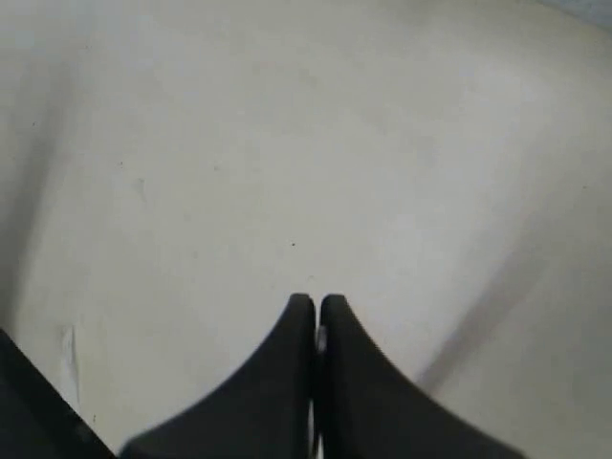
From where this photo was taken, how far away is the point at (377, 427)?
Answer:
61 millimeters
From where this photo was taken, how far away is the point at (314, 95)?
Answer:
235 millimeters
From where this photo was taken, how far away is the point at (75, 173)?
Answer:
326 millimeters
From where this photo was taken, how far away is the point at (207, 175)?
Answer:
269 millimeters
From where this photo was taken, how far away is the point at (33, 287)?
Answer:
355 millimeters
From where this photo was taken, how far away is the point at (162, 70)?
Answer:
283 millimeters
